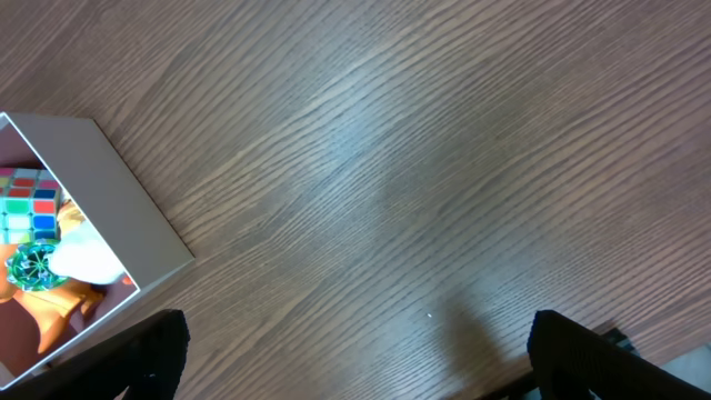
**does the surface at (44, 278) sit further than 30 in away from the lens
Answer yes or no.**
no

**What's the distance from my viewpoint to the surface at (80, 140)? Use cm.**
I'd estimate 35.7 cm.

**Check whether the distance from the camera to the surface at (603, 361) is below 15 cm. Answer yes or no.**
yes

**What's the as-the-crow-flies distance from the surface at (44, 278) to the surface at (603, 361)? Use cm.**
About 44.9 cm, straight-line.

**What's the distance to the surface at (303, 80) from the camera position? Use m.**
Approximately 0.362 m.

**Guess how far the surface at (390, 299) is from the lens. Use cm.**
Estimated at 38.5 cm.

